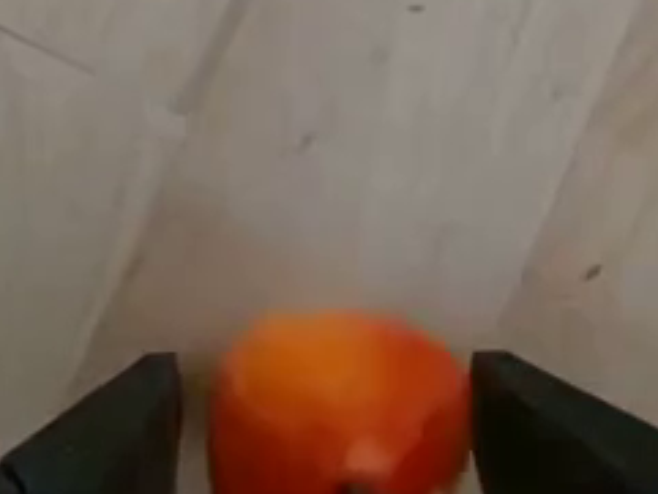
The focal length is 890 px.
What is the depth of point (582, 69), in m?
0.116
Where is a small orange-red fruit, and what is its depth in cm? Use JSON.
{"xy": [337, 435], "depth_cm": 9.2}
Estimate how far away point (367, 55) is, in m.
0.113
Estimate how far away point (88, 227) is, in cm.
11.0
